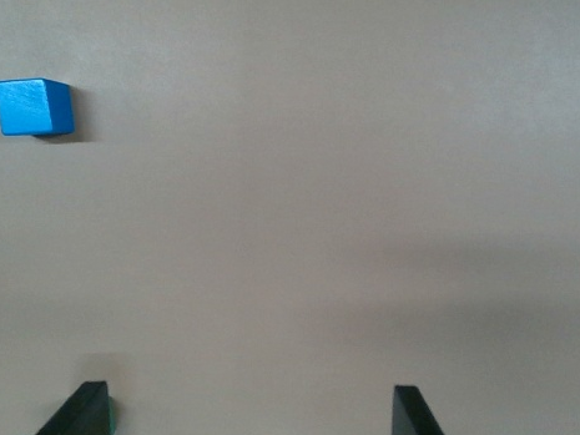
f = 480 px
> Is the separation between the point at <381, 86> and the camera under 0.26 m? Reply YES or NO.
NO
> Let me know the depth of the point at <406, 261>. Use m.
0.526
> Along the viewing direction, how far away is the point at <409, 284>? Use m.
0.531
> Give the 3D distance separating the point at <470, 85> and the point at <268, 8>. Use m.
0.219
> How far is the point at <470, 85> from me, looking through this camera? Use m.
0.495
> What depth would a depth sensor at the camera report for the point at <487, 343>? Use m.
0.544
